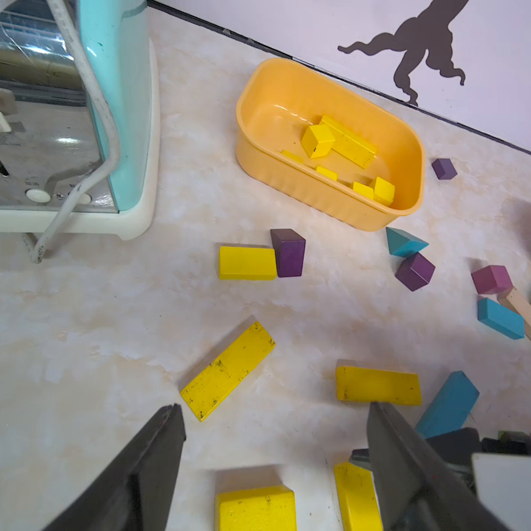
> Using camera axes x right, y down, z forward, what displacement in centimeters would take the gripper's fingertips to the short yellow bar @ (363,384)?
(8.9, 7.1, 20.0)
